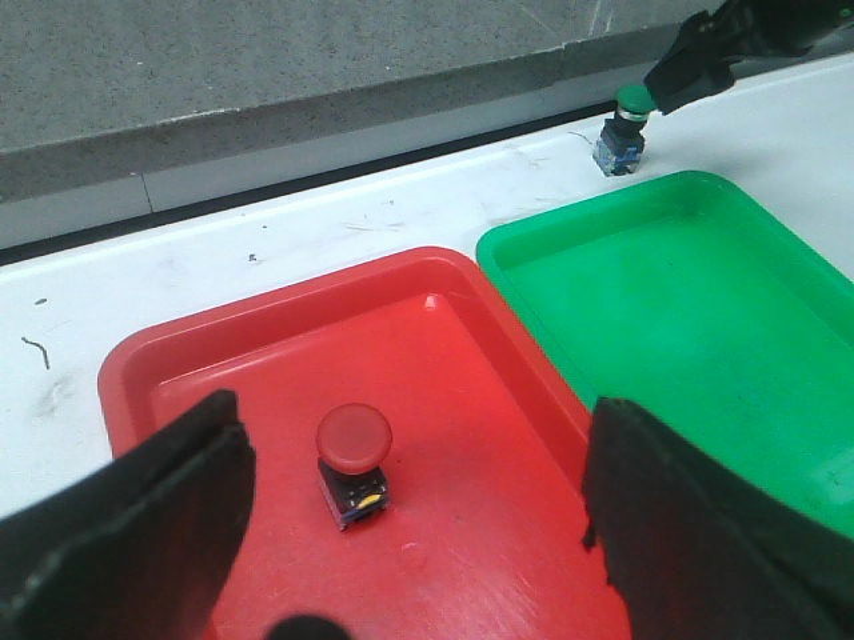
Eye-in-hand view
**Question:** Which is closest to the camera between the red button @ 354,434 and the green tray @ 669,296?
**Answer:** The red button, it seems.

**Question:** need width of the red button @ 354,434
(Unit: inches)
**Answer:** 1.5 in, roughly.

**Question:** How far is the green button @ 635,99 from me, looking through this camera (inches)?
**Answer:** About 22.5 in from the camera.

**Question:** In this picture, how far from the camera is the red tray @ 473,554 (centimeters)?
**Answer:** The camera is 36.7 cm from the red tray @ 473,554.

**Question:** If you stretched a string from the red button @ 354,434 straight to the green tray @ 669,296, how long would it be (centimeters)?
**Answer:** approx 30.2 cm

